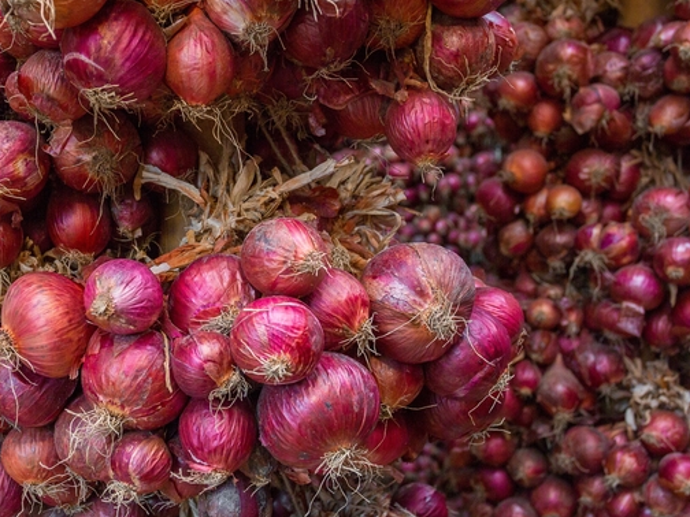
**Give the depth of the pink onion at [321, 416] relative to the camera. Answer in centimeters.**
35.9 centimeters.

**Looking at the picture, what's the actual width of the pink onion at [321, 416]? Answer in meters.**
0.056 meters.

